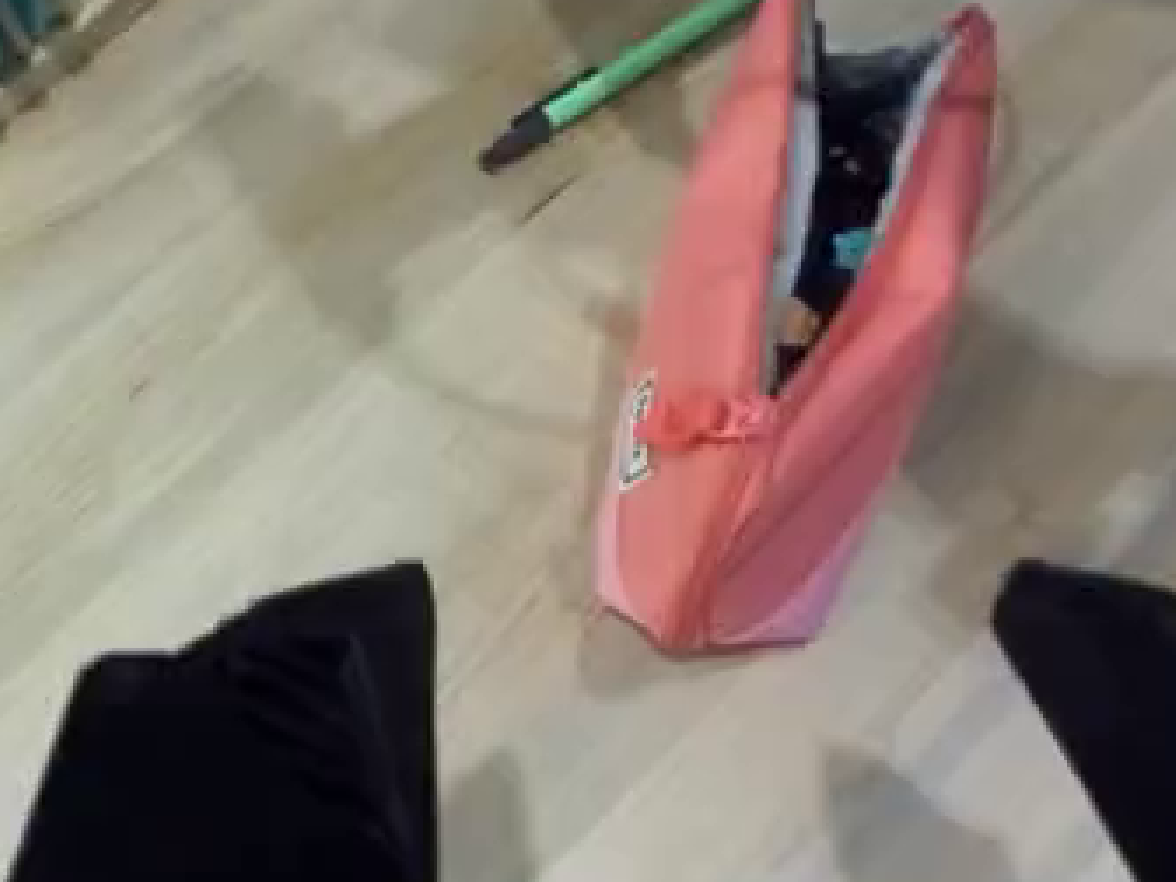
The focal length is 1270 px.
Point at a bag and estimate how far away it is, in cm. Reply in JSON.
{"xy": [876, 243], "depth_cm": 39.1}
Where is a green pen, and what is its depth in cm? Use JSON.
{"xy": [603, 78], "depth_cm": 51.2}
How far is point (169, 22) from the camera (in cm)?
56.1
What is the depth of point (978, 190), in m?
0.406
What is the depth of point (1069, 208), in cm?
47.8
